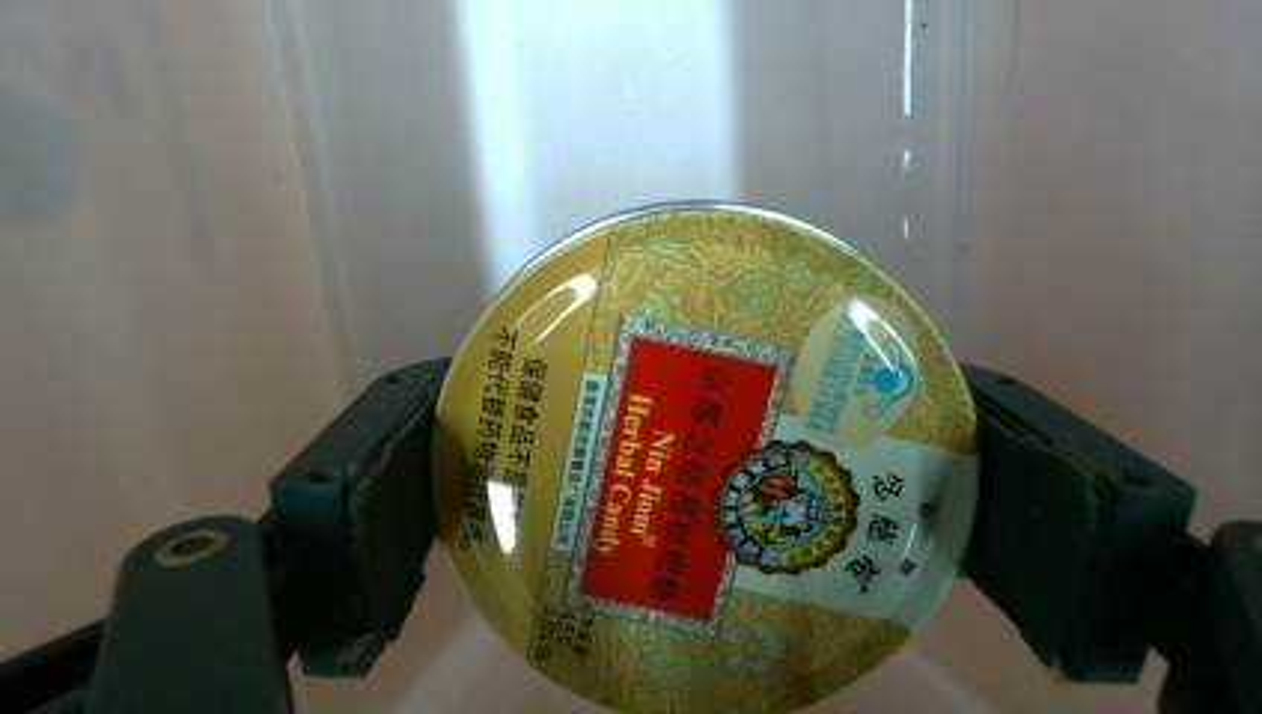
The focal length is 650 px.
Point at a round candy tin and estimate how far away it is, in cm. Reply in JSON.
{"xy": [706, 462], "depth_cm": 7.1}
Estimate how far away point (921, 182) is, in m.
0.140
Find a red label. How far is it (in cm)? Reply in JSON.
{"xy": [694, 394], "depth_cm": 6.9}
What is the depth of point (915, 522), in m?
0.073
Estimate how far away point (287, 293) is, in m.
0.147
